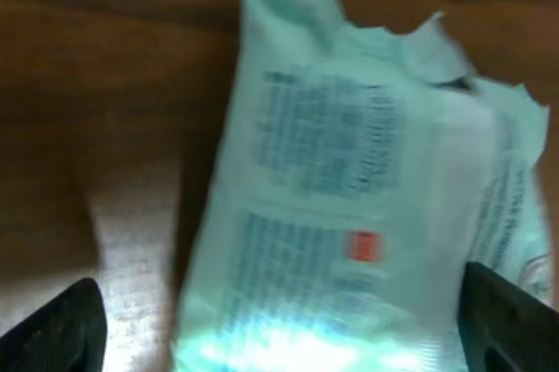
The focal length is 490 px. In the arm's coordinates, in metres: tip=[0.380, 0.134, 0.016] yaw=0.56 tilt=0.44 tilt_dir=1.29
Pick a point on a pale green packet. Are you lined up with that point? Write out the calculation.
Pale green packet: pixel (363, 215)
Spot straight below the gripper: (267, 314)
Offset right in the picture: about 0.019 m
Offset up in the picture: about 0.020 m
Picture right, in the arm's axes = (cos(yaw), sin(yaw)) = (cos(0.56), sin(0.56)) = (0.847, 0.531)
Picture up, in the arm's axes = (-sin(yaw), cos(yaw)) = (-0.531, 0.847)
Move = offset right * picture right + offset up * picture up = 0.019 * (0.847, 0.531) + 0.020 * (-0.531, 0.847) = (0.005, 0.027) m
Target = tip + move = (0.380, 0.134) + (0.005, 0.027) = (0.385, 0.161) m
Distance to move = sqrt(0.005^2 + 0.027^2) = 0.027 m
Lined up (within 0.02 m)? 0.027 >= 0.02, so no
